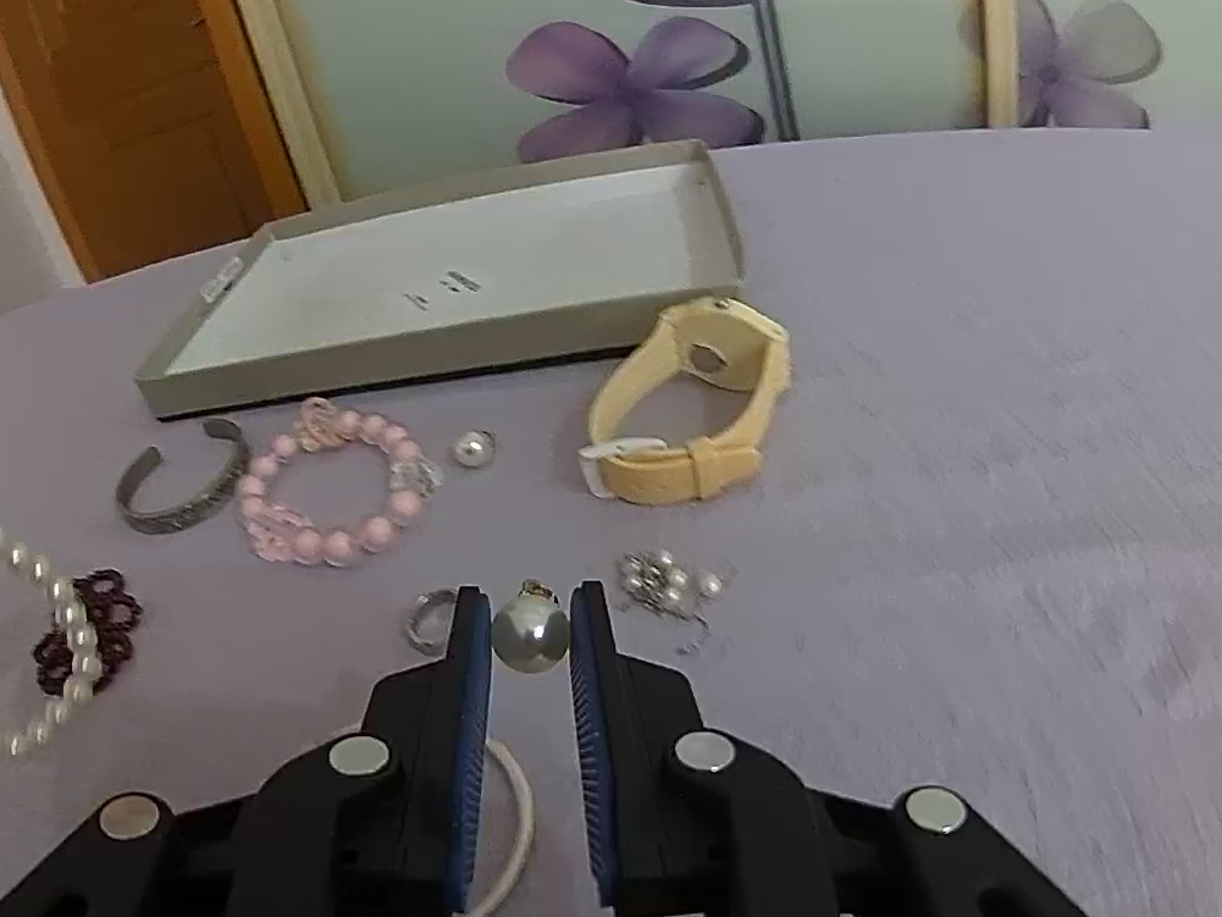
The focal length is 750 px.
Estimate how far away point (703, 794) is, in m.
0.072
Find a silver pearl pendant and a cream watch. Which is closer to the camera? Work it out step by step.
Silver pearl pendant: pixel (529, 631), depth ≈ 12.4 cm
Cream watch: pixel (712, 340), depth ≈ 26.2 cm
Compare the depths: 12.4 < 26.2
Answer: silver pearl pendant
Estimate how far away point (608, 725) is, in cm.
8.6
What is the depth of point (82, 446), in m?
0.367
